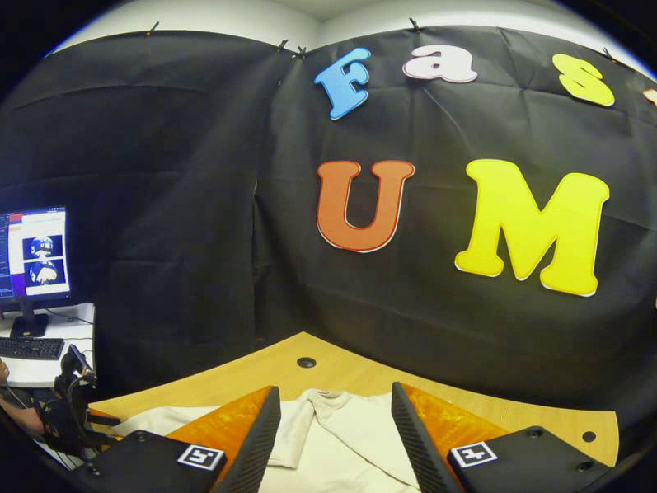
**From pixel [123, 253], how far is the collar near [328, 399], in centimeters? Return JSON.**
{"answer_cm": 92}

**Depth reading at the collar near [328, 399], in centimeters? Return JSON.**
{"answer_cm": 50}

**So which is further, pixel [410, 359] or pixel [348, 157]? Return JSON.**
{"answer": "pixel [348, 157]"}

